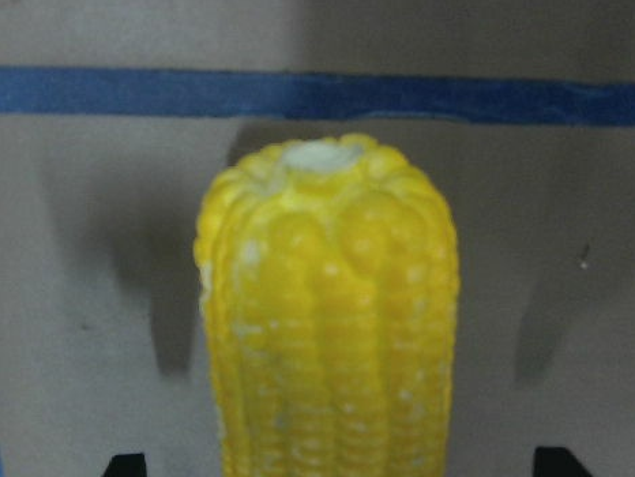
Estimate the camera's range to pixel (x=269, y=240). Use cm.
11 cm
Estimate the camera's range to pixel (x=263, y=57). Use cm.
13 cm
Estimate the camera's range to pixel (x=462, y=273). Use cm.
16 cm
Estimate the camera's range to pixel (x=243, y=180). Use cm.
11 cm
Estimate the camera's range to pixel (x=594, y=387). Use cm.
18 cm
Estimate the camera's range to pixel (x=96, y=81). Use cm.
13 cm
